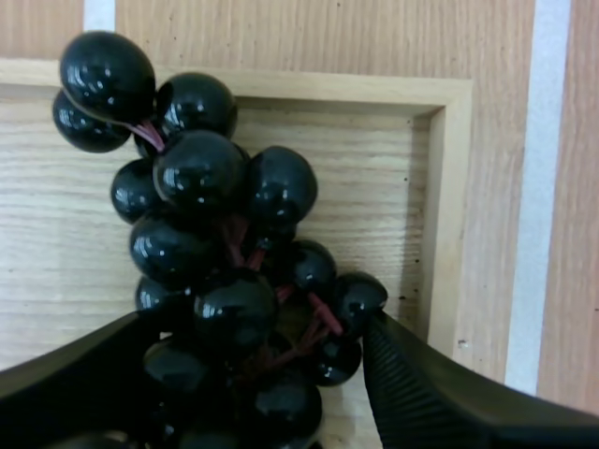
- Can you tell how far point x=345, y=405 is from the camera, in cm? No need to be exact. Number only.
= 13
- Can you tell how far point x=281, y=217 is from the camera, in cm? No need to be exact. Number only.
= 9
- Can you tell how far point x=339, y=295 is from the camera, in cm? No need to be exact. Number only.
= 11
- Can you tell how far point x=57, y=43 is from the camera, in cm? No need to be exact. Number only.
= 13
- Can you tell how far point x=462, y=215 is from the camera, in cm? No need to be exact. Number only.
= 11
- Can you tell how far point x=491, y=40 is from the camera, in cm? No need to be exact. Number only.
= 13
